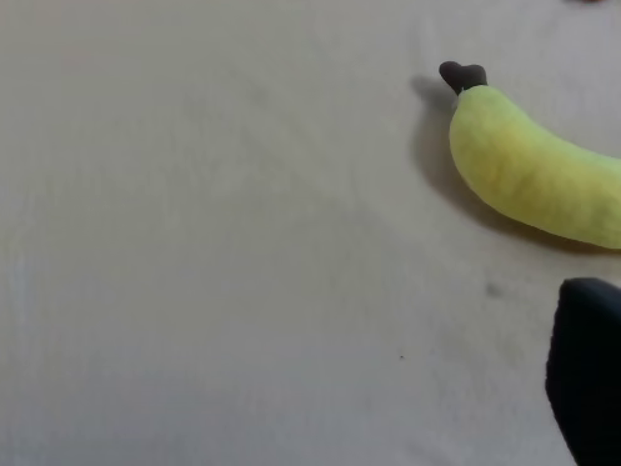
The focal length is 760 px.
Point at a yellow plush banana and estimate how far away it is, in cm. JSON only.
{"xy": [527, 166], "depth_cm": 39.4}
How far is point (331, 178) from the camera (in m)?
0.43
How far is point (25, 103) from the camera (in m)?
0.46
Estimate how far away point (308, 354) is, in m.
0.37
